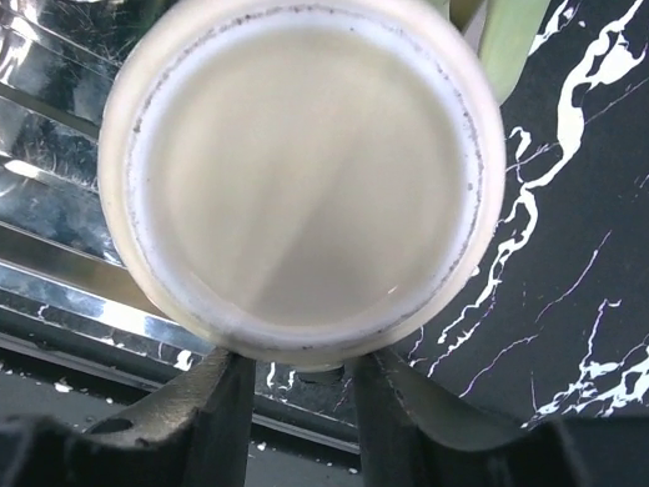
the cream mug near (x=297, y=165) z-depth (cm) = 9
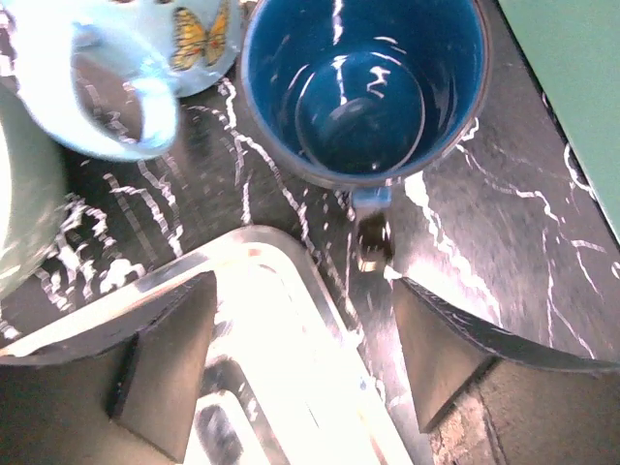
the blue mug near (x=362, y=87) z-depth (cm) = 20
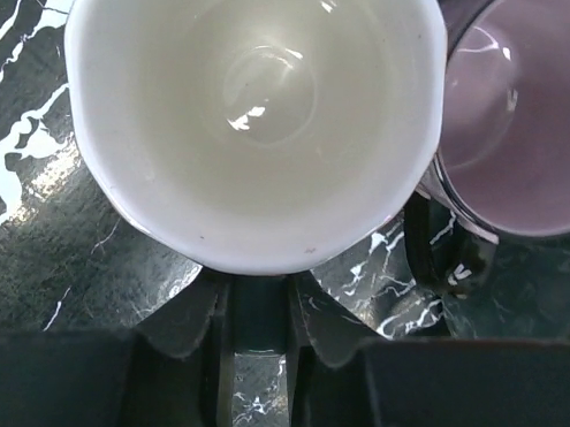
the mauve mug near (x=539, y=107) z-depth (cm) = 20
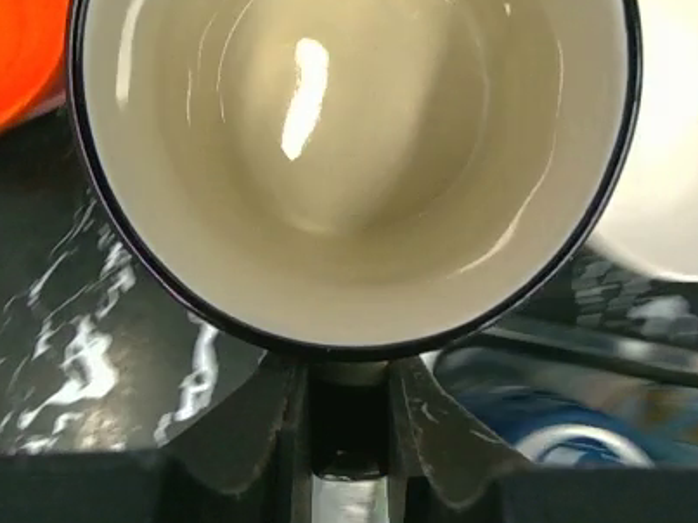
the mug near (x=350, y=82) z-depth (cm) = 13
